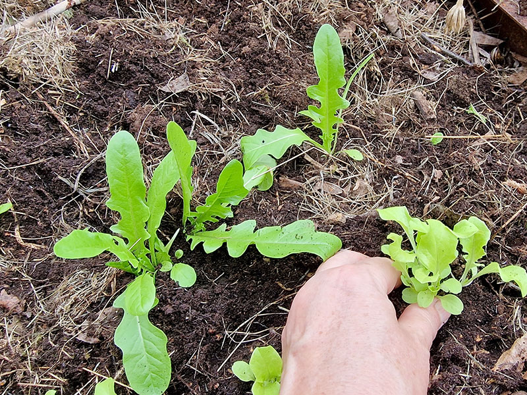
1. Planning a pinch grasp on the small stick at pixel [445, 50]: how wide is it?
About 0.3cm across.
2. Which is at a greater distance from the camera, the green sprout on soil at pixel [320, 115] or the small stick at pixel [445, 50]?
The farther one is the small stick.
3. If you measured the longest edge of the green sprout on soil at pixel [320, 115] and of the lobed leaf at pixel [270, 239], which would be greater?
bigger is the green sprout on soil
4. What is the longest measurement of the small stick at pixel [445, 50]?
4.6cm.
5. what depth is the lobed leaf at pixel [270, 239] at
That's 39.5cm.
